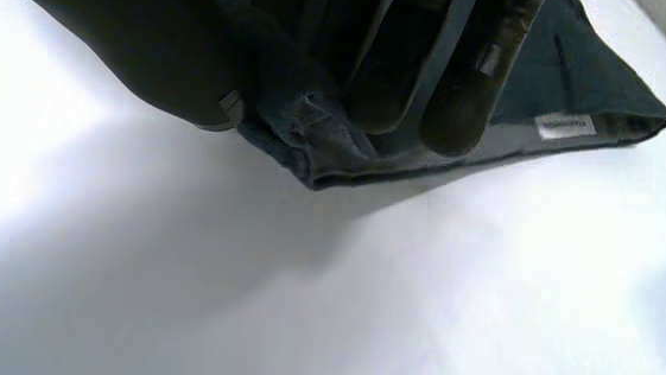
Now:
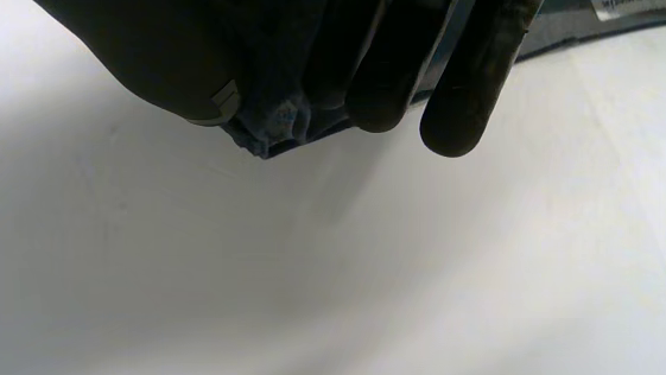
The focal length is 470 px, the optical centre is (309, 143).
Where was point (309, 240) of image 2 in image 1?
out of view
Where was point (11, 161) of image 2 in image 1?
out of view
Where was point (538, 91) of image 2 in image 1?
[358, 326]
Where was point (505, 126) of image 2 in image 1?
out of view
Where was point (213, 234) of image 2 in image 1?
out of view
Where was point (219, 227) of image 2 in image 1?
out of view
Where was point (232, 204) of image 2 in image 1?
out of view
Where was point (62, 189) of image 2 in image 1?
out of view
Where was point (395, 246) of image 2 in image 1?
out of view
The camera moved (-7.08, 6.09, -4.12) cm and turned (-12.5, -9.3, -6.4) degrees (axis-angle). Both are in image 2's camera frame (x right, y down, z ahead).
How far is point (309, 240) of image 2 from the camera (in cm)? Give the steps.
Same point in image 1: out of view, so can't triangulate
Depth ≈ 17.3 cm
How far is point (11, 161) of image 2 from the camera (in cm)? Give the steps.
Same point in image 1: out of view, so can't triangulate
Depth ≈ 14.6 cm
